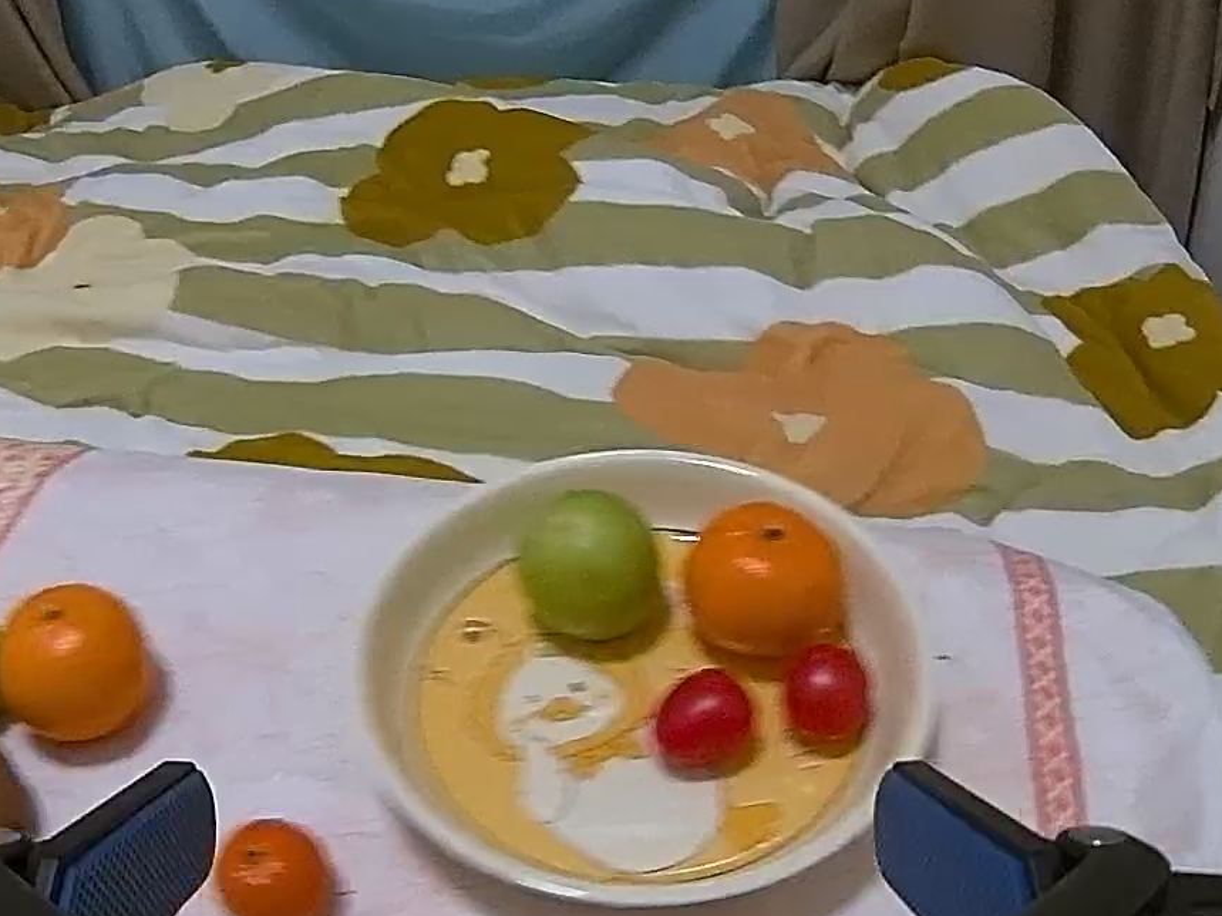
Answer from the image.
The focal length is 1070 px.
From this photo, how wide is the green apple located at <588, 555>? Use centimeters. 5.0 cm.
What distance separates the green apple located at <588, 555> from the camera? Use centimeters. 36.7 cm.
